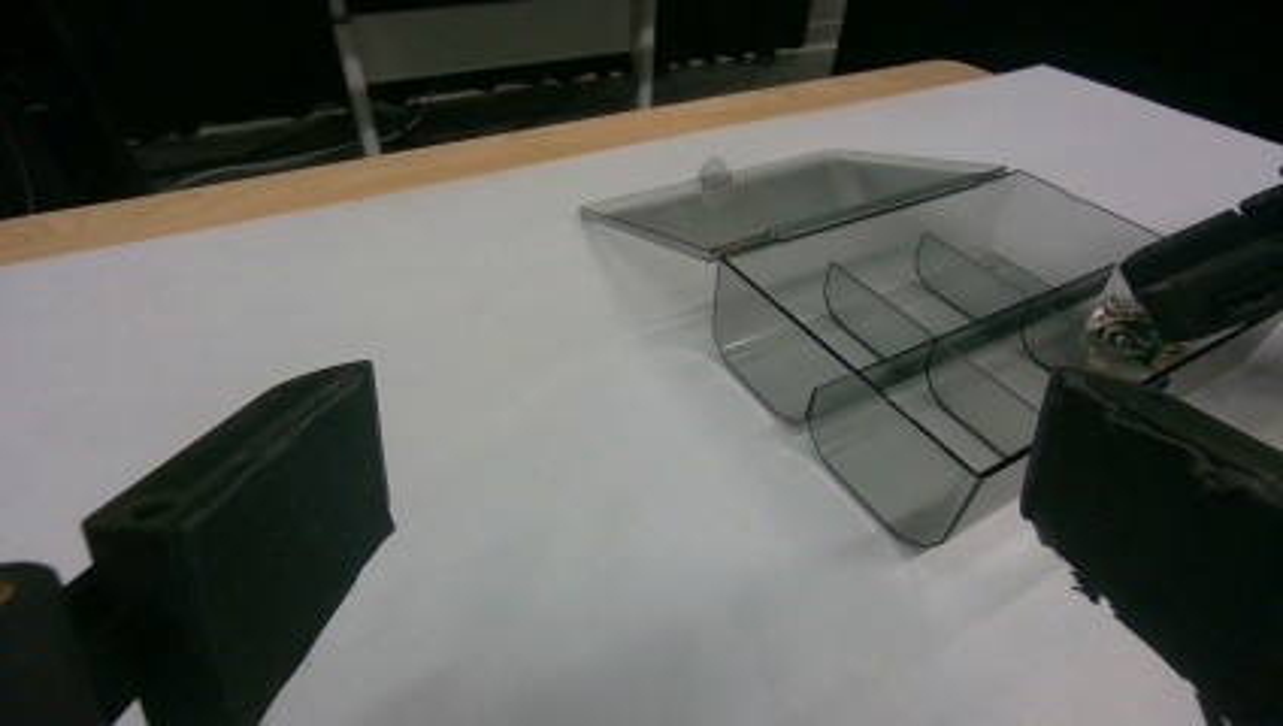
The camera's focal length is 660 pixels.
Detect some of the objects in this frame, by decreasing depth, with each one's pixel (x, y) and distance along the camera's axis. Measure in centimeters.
white metal frame: [382, 46], 151.4 cm
transparent plastic compartment box: [915, 316], 30.0 cm
small shiny round object: [1118, 328], 27.0 cm

